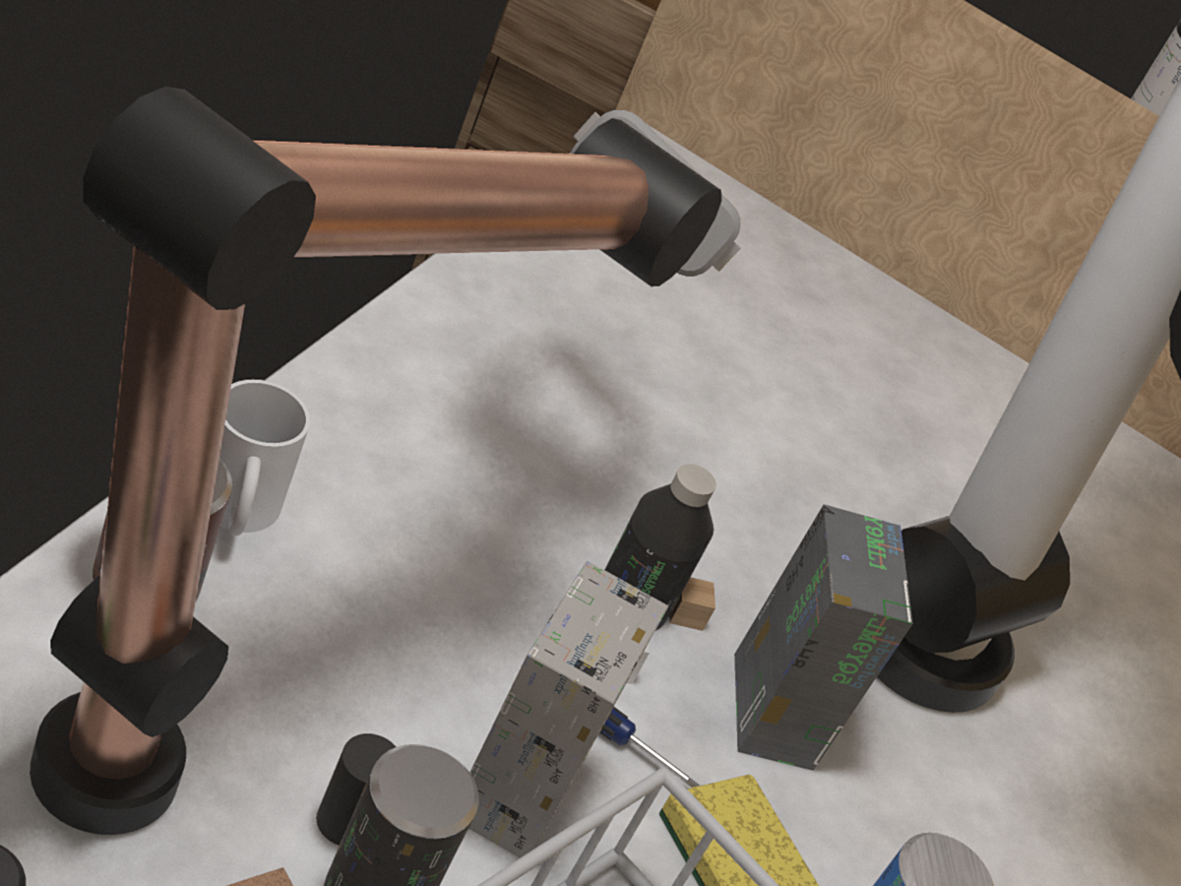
the mug at (261,461) z distance from camera: 1.36 m
the bottle at (666,537) depth: 1.40 m
range delta the surface at (246,641) minus the can at (406,820): 0.21 m
direct distance the can at (406,820)–the surface at (257,272): 0.39 m
